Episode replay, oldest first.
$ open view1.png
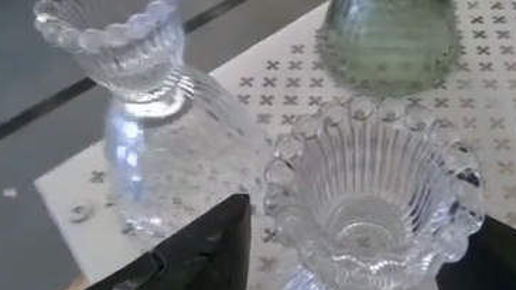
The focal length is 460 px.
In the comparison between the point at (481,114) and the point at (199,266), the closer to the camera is the point at (199,266).
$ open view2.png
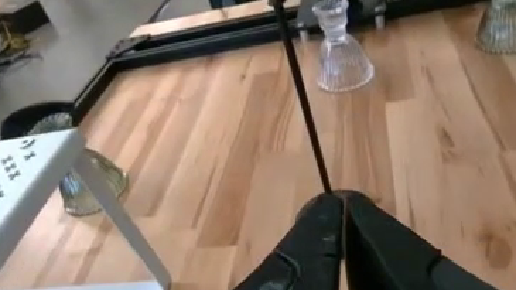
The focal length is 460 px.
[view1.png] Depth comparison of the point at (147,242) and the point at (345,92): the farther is the point at (345,92).
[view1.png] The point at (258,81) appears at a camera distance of 220 millimeters.
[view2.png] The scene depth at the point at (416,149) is 410 millimeters.
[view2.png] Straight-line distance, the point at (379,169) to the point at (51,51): 3812 millimeters.
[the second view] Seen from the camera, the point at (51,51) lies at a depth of 3725 millimeters.
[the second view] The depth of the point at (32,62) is 3619 millimeters.
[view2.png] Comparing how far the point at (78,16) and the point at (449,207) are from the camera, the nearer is the point at (449,207).
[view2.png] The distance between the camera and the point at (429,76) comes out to 493 millimeters.
